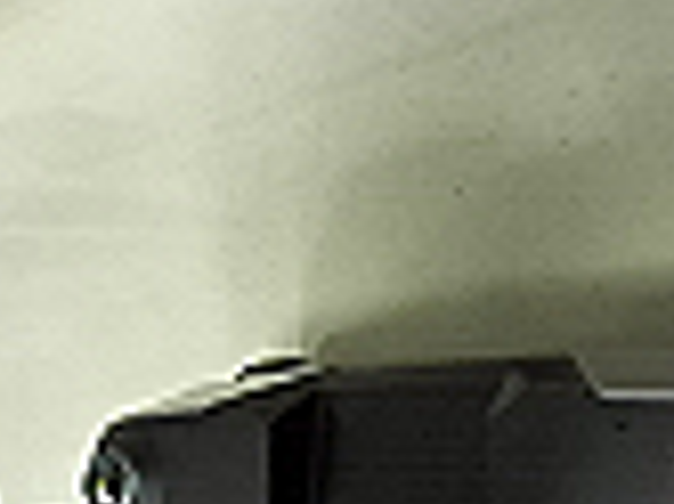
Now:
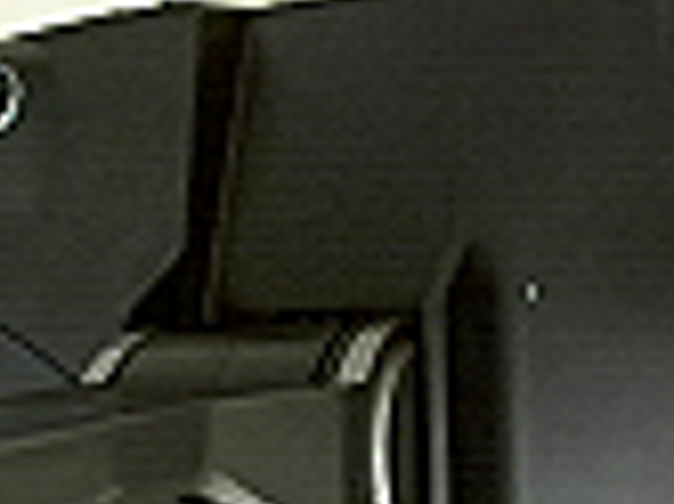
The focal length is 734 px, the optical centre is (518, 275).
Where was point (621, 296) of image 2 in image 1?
out of view
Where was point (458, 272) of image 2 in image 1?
out of view
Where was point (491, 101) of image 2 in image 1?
out of view
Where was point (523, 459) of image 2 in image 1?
out of view
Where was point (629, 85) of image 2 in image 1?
out of view
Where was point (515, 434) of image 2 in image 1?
out of view
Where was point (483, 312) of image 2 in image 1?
out of view
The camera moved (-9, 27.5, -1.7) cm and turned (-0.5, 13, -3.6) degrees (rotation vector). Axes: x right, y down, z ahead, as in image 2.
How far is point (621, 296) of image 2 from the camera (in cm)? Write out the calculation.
Match in image 1: out of view, so can't triangulate
Estimated depth ≈ 40.0 cm
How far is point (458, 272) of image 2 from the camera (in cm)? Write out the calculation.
Match in image 1: out of view, so can't triangulate
Estimated depth ≈ 40.2 cm
